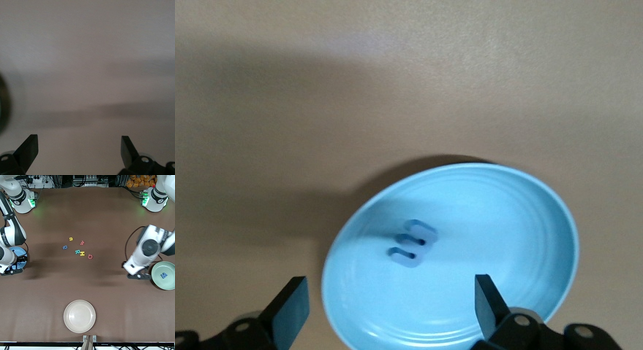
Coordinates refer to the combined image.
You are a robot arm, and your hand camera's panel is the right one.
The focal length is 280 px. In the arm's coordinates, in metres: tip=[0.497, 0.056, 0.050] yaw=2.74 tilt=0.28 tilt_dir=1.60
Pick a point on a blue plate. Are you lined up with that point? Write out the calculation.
Blue plate: at (496, 241)
Going straight down, the gripper lands at: (386, 231)
Offset right in the picture ≈ 0.088 m
Offset up in the picture ≈ -0.019 m
Picture right, in the arm's axes = (cos(yaw), sin(yaw)) = (cos(2.74), sin(2.74)) = (-0.920, 0.391)
Picture up, in the arm's axes = (-sin(yaw), cos(yaw)) = (-0.391, -0.920)
Move = offset right × picture right + offset up × picture up = 0.088 × (-0.920, 0.391) + (-0.019) × (-0.391, -0.920) = (-0.074, 0.052) m
Goal = tip + move = (0.497, 0.056) + (-0.074, 0.052) = (0.423, 0.108) m
Length of the move = √((-0.074)² + 0.052²) = 0.090 m
Lined up (within 0.02 m)? 0.090 ≥ 0.02, so no
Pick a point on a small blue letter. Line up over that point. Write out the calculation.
Small blue letter: at (413, 243)
Going straight down, the gripper lands at: (386, 231)
Offset right in the picture ≈ 0.018 m
Offset up in the picture ≈ -0.009 m
Picture right, in the arm's axes = (cos(yaw), sin(yaw)) = (cos(2.74), sin(2.74)) = (-0.920, 0.391)
Picture up, in the arm's axes = (-sin(yaw), cos(yaw)) = (-0.391, -0.920)
Move = offset right × picture right + offset up × picture up = 0.018 × (-0.920, 0.391) + (-0.009) × (-0.391, -0.920) = (-0.013, 0.015) m
Goal = tip + move = (0.497, 0.056) + (-0.013, 0.015) = (0.484, 0.071) m
Length of the move = √((-0.013)² + 0.015²) = 0.01985 m
Lined up to begin with (within 0.02 m)? 0.01985 < 0.02, so yes
